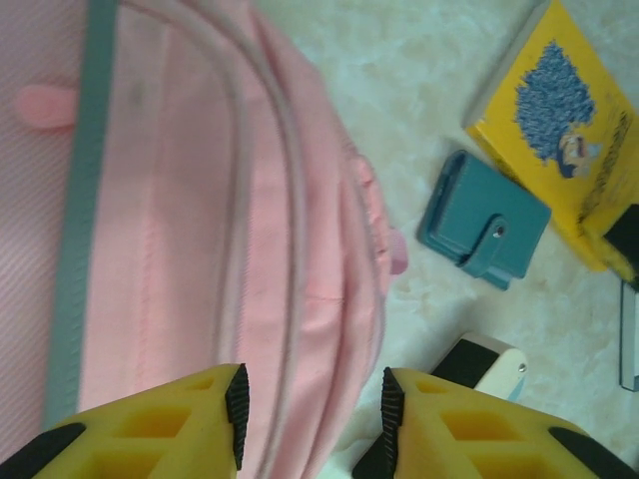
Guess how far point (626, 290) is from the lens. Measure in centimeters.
about 40.9 cm
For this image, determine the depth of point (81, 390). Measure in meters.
about 0.160 m
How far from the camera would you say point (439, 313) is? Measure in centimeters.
about 30.9 cm
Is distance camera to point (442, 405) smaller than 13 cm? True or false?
true
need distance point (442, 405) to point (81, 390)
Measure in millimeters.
about 152 mm
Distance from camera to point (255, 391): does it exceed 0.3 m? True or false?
false
